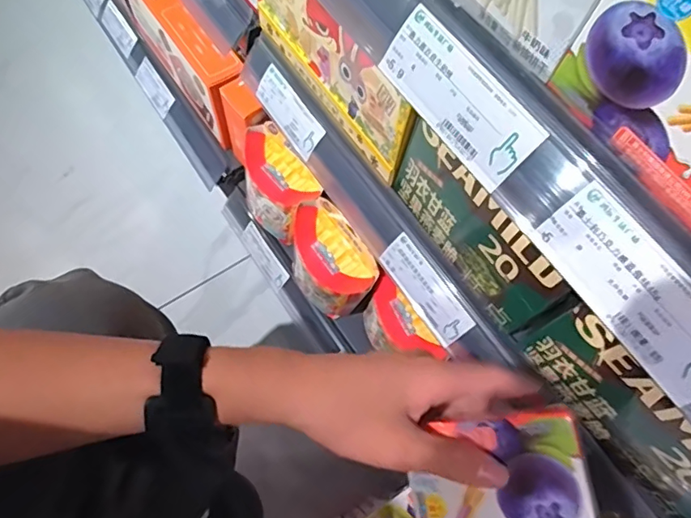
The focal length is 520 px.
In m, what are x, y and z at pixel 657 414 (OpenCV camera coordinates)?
(0.173, 0.087, 0.292)

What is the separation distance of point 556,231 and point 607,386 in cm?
13.4

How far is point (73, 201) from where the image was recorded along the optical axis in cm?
85.9

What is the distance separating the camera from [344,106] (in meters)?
0.44

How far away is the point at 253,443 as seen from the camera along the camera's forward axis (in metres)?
0.72

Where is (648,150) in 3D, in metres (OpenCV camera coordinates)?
(0.122, -0.044, 0.212)

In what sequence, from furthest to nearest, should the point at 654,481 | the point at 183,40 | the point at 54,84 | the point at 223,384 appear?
1. the point at 54,84
2. the point at 183,40
3. the point at 654,481
4. the point at 223,384

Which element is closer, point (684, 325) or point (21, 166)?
point (684, 325)

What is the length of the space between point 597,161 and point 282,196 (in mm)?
406

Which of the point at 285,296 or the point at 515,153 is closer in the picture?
the point at 515,153

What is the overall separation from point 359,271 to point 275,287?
15.6 cm

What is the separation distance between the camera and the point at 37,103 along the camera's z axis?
92.3 centimetres

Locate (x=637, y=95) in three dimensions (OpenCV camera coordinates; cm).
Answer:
(11.3, -6.3, 20.4)

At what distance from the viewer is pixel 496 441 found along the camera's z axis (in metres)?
0.28

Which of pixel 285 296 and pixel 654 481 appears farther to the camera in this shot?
pixel 285 296

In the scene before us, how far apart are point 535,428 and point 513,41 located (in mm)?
191

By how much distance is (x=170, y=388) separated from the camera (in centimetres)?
26.9

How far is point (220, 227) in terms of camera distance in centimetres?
85.0

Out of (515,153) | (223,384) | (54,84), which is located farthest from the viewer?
(54,84)

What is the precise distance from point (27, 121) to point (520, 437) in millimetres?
964

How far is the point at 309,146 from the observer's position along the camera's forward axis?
0.49 meters

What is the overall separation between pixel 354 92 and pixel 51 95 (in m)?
0.77

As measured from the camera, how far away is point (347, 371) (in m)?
0.29
